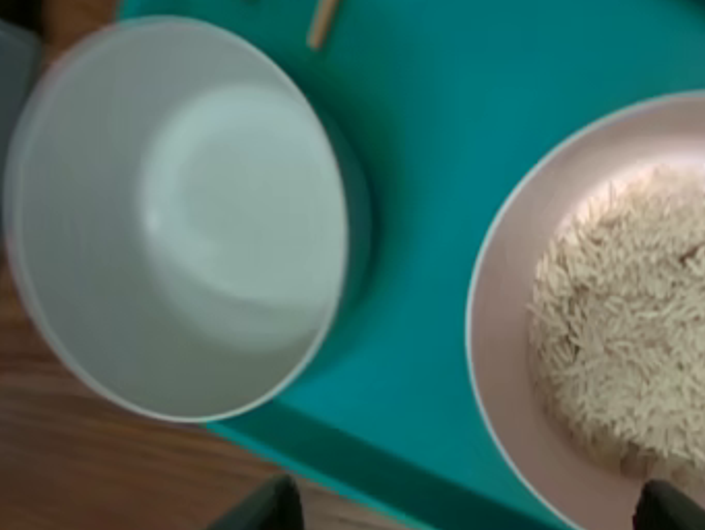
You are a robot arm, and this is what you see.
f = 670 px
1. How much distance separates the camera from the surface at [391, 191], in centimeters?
23.4
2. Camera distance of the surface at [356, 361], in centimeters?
24.7
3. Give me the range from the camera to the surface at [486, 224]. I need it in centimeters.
22.2
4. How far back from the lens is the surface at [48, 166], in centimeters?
23.9
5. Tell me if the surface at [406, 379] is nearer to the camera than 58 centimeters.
Yes
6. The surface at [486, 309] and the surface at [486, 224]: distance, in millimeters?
47
